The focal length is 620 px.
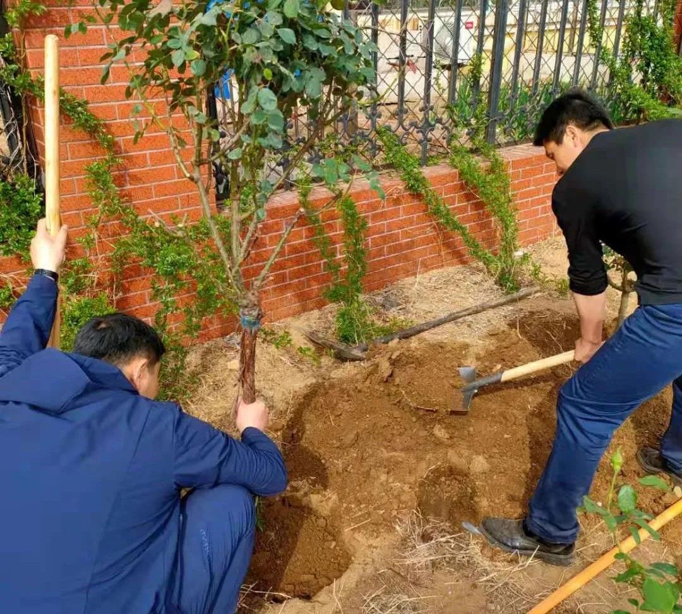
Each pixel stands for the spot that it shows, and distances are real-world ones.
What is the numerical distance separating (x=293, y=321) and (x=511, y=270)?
1.79m

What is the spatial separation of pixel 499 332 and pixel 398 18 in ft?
7.67

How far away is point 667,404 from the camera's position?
353cm

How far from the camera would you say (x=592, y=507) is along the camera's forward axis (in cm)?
174

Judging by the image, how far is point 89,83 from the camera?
118 inches

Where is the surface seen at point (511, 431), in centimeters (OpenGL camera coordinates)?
(89, -65, -323)

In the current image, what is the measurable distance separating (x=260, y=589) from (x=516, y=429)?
5.10 ft

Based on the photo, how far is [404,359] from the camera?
11.9 ft

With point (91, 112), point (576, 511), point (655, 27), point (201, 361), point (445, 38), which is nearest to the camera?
point (576, 511)

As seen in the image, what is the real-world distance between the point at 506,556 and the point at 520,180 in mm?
3501

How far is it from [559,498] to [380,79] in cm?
313

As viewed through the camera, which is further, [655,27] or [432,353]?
[655,27]

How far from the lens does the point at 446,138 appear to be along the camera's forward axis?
491cm

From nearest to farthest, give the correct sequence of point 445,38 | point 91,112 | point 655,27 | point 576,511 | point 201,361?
point 576,511 < point 91,112 < point 201,361 < point 445,38 < point 655,27

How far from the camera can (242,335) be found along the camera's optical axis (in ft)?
7.30

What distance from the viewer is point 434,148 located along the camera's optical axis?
495 centimetres

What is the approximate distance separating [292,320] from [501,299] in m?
1.56

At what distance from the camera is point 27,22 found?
2.79 m

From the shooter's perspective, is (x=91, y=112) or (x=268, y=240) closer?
(x=91, y=112)

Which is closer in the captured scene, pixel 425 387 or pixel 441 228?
pixel 425 387

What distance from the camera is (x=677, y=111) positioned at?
318cm

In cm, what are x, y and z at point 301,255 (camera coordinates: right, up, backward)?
(-26, 34, -408)

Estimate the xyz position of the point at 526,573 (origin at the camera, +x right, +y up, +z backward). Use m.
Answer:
(0.75, -1.07, -2.49)
